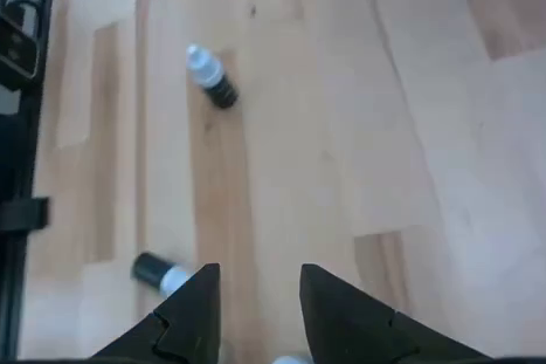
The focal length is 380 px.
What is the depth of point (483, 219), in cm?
17.8
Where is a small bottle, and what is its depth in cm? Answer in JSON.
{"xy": [204, 64], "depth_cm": 21.8}
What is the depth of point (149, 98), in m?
0.28
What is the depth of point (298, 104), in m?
0.23
